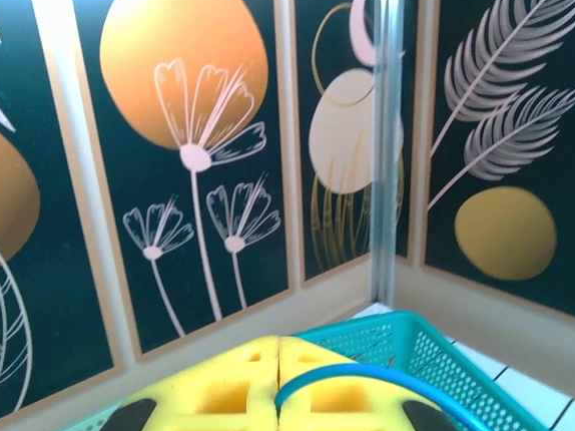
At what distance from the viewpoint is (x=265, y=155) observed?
0.695 m

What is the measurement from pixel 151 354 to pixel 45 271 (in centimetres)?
22.2

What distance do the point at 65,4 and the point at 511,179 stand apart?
729mm

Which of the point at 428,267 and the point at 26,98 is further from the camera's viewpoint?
the point at 428,267

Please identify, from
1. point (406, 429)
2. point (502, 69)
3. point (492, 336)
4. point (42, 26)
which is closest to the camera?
point (406, 429)

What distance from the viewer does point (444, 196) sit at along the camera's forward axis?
2.674ft

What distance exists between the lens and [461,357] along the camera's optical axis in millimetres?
603

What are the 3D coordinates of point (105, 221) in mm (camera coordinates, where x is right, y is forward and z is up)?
(-254, 544, -8)

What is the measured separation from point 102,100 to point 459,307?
30.48 inches

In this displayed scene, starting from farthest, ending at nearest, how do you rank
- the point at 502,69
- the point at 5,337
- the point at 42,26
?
the point at 502,69, the point at 5,337, the point at 42,26

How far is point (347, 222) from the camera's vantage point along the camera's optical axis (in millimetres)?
876

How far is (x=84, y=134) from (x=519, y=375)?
2.628 ft

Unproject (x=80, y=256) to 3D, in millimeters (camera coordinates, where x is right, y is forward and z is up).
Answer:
(-285, 533, -56)

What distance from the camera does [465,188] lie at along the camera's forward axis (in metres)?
0.777

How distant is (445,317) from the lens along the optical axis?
879 mm

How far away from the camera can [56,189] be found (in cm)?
49.6

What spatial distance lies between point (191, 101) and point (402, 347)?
0.552m

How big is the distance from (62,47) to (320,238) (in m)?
0.559

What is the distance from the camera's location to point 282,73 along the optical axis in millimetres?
679

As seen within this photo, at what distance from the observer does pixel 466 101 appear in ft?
2.393

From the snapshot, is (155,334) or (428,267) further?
(428,267)

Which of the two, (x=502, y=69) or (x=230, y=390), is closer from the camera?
(x=230, y=390)

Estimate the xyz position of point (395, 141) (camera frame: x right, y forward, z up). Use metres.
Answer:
(0.230, 0.854, 0.158)
